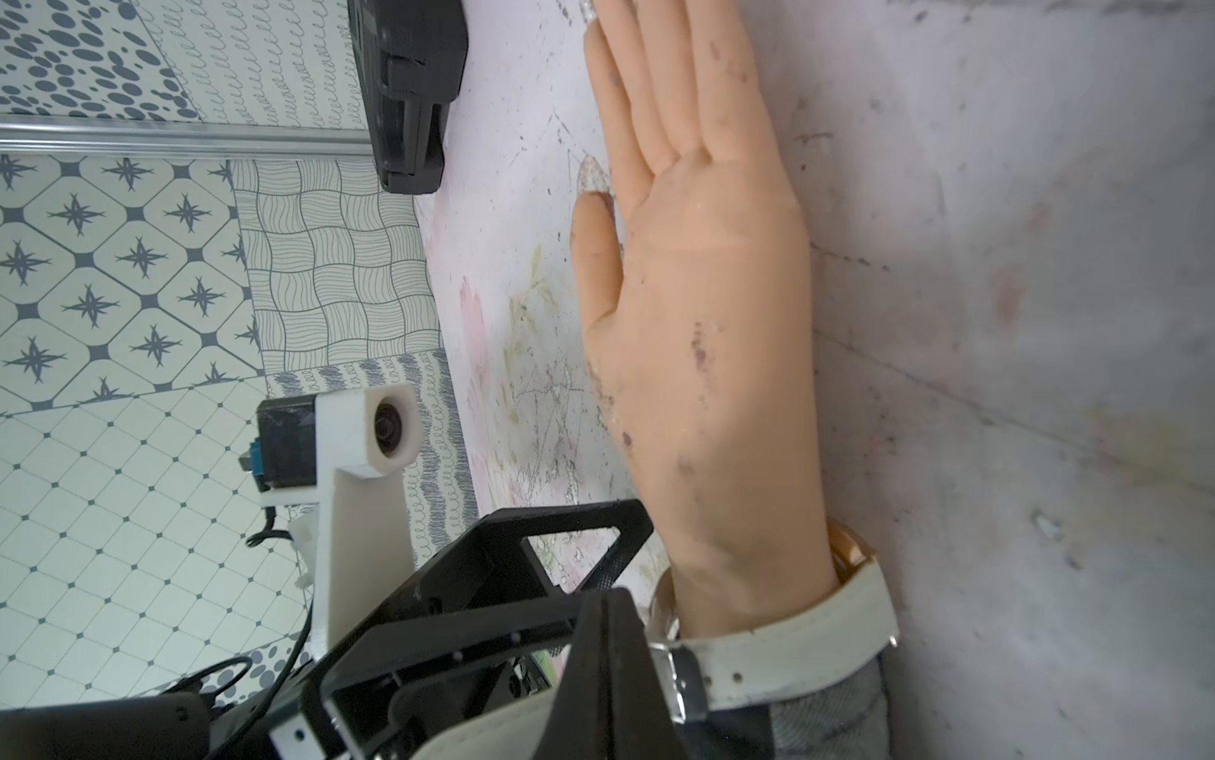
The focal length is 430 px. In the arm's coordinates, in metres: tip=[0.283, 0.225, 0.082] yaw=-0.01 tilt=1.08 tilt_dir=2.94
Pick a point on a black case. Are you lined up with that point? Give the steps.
Black case: pixel (407, 35)
Going straight down, the gripper lands at: (697, 572)
Gap right in the picture ≈ -0.313 m
Gap up in the picture ≈ 0.201 m
Picture right, in the arm's axes = (cos(yaw), sin(yaw)) = (cos(-0.01), sin(-0.01)) = (1.000, -0.010)
Picture up, in the arm's axes = (-sin(yaw), cos(yaw)) = (0.010, 1.000)
Move = gap right × picture right + gap up × picture up = -0.313 × (1.000, -0.010) + 0.201 × (0.010, 1.000) = (-0.311, 0.204) m
Target = tip + move = (0.283, 0.225) + (-0.311, 0.204) = (-0.028, 0.429) m
Length of the move = √((-0.311)² + 0.204²) = 0.372 m
Lined up (within 0.02 m)? 0.372 ≥ 0.02, so no
